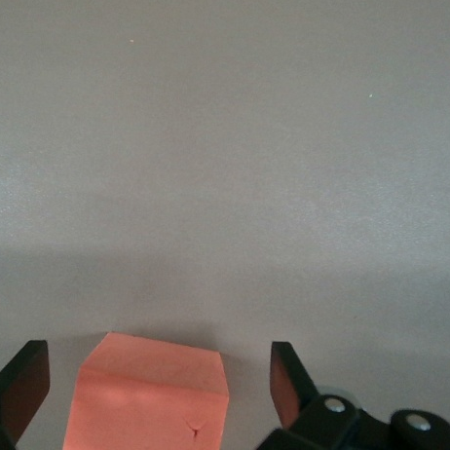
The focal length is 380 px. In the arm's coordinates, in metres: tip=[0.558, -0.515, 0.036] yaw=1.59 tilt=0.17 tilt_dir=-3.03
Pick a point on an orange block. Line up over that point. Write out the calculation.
Orange block: at (146, 393)
Where the gripper would land: (159, 363)
Offset right in the image ≈ -0.003 m
Offset up in the image ≈ -0.006 m
Image right, in the arm's axes = (cos(yaw), sin(yaw)) = (cos(1.59), sin(1.59)) = (-0.019, 1.000)
Image up, in the arm's axes = (-sin(yaw), cos(yaw)) = (-1.000, -0.019)
Move = offset right × image right + offset up × image up = -0.003 × (-0.019, 1.000) + (-0.006) × (-1.000, -0.019) = (0.006, -0.003) m
Target = tip + move = (0.558, -0.515) + (0.006, -0.003) = (0.564, -0.518) m
Distance to move = √(0.006² + (-0.003)²) = 0.007 m
Already lined up (within 0.02 m)? 0.007 < 0.02, so yes
